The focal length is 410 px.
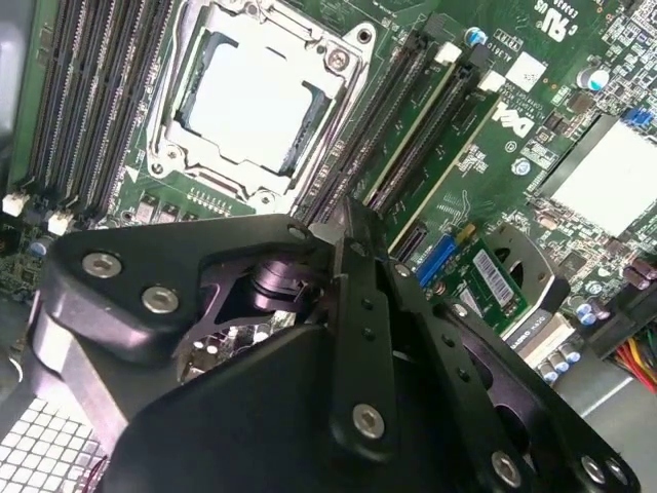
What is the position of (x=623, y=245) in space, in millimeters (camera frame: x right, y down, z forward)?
(154, 1, 209)

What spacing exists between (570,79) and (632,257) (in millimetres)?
106

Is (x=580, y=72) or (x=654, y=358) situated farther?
(x=654, y=358)

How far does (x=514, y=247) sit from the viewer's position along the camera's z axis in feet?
0.543

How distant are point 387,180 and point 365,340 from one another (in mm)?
117

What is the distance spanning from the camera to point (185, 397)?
0.062 metres

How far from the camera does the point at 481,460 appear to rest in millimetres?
66

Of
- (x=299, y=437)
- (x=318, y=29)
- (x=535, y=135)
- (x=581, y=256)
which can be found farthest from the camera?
(x=581, y=256)

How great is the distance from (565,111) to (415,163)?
6.9cm

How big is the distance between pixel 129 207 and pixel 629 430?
279mm

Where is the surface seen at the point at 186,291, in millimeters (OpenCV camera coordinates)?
(-27, 9, 77)

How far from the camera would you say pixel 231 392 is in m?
0.067

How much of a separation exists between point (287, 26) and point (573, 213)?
16.0 centimetres

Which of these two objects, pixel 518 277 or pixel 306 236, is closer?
pixel 306 236

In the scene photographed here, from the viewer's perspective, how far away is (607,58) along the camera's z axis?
6.56 inches

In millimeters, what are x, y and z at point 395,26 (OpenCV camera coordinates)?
(27, -87, 161)

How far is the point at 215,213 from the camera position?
202 mm

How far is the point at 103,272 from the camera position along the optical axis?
0.072 metres

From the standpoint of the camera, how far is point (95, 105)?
0.571 feet

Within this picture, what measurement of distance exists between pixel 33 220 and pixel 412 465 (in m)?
0.197

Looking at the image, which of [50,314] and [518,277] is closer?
[50,314]

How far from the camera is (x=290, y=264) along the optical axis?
0.372ft

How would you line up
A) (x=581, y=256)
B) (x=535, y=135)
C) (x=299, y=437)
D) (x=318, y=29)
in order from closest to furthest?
(x=299, y=437)
(x=318, y=29)
(x=535, y=135)
(x=581, y=256)
